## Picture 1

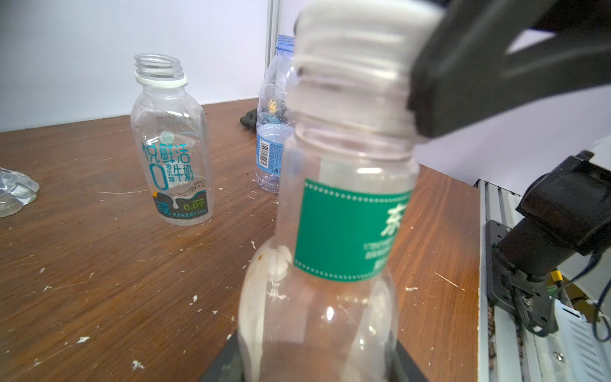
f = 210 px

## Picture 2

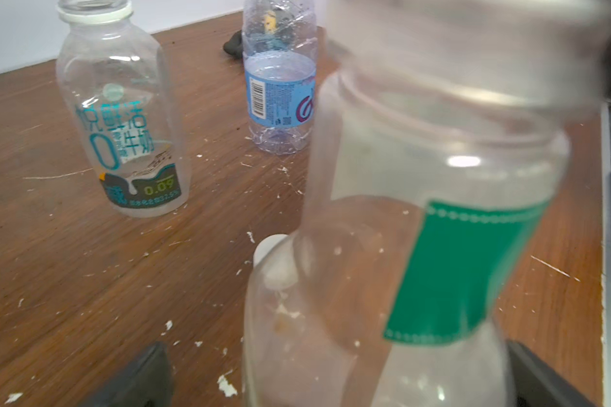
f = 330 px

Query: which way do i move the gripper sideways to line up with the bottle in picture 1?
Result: left
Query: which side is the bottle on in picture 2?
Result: left
